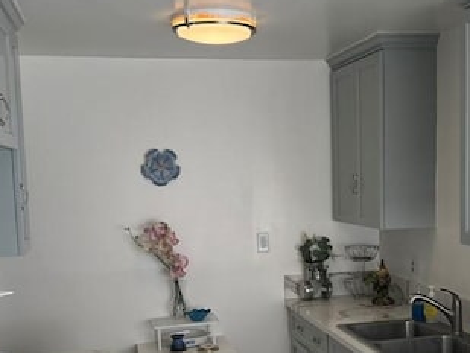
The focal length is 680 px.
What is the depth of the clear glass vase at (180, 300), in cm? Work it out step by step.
Edges: (177, 278), (177, 316)
True span ≈ 23.0 cm
Span in the image = 316 − 278 = 38 px
Distance = focal length × true span / span in the image = 680 × 23.0 / 38 = 411.6 cm
